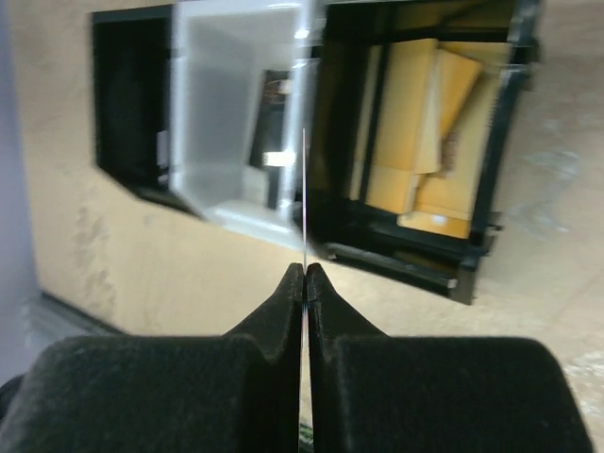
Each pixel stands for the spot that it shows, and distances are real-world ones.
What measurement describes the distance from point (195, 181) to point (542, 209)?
260 mm

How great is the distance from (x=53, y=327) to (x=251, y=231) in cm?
56.0

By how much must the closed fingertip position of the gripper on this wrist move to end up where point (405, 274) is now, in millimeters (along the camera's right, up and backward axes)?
(67, -13, -102)

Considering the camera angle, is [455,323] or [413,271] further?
[455,323]

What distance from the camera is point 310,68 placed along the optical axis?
0.223 meters

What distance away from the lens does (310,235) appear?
261 mm

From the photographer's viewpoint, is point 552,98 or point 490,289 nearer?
point 552,98

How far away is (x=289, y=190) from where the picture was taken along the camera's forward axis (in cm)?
24.8

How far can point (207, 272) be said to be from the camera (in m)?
0.422

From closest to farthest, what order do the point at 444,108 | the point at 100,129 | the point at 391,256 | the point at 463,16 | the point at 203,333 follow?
1. the point at 463,16
2. the point at 444,108
3. the point at 391,256
4. the point at 100,129
5. the point at 203,333

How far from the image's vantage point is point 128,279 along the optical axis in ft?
1.685

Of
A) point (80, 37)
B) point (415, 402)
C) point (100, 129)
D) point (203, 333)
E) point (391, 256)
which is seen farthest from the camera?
point (80, 37)

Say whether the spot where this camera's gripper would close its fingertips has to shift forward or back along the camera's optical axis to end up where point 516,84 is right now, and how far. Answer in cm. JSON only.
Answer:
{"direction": "forward", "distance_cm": 2.0}

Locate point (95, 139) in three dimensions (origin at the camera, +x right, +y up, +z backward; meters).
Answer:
(-0.208, 0.090, -0.358)

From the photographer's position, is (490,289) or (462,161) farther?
(490,289)

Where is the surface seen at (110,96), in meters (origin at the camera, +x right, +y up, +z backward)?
(-0.192, 0.131, -0.356)

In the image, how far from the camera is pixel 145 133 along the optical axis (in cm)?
39.5

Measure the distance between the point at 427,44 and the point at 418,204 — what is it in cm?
10.4

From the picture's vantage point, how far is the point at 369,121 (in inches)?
10.83

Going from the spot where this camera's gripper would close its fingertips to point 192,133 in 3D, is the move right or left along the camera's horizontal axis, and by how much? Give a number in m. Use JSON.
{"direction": "left", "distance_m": 0.093}

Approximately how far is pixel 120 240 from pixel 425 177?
0.426 m

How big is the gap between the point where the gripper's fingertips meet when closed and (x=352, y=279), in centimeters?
18.0

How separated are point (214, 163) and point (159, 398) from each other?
0.311 metres

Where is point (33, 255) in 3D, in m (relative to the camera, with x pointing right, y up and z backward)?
(-0.504, -0.044, -0.671)

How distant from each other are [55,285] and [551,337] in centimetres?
72.4

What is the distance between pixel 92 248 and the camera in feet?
1.809

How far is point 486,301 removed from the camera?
10.52 inches
